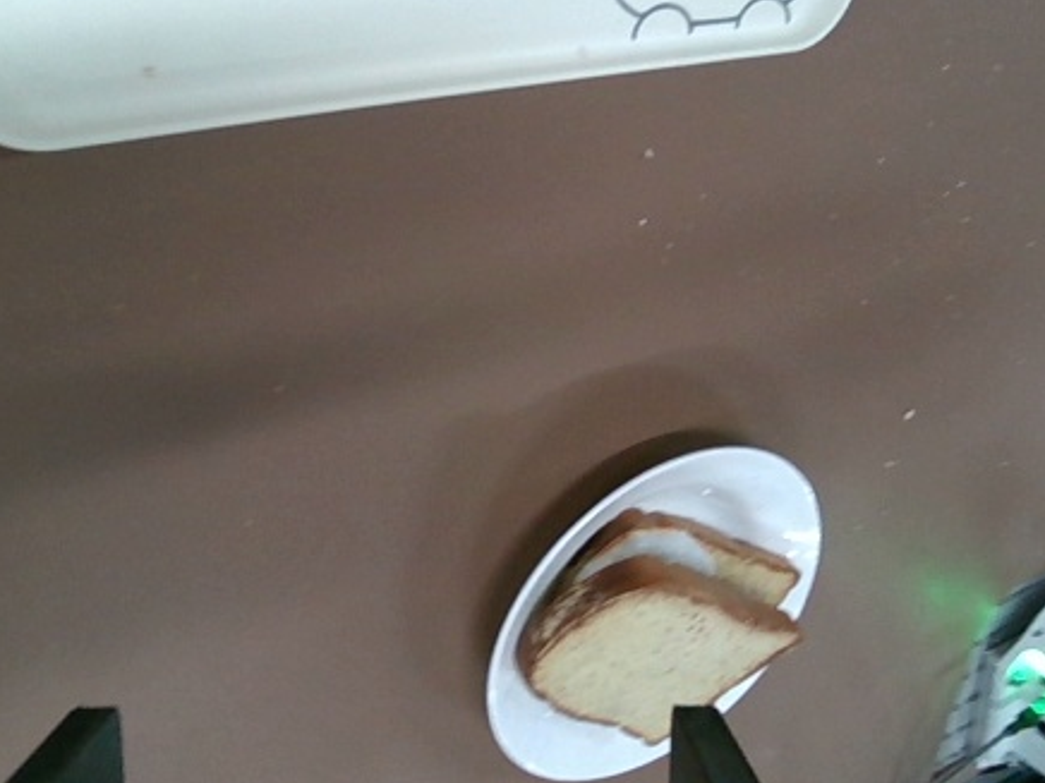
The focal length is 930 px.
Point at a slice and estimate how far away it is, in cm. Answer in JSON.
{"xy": [650, 638], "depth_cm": 46.5}
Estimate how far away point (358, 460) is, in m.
0.412
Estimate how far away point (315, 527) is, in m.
0.417
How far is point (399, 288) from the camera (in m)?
0.385
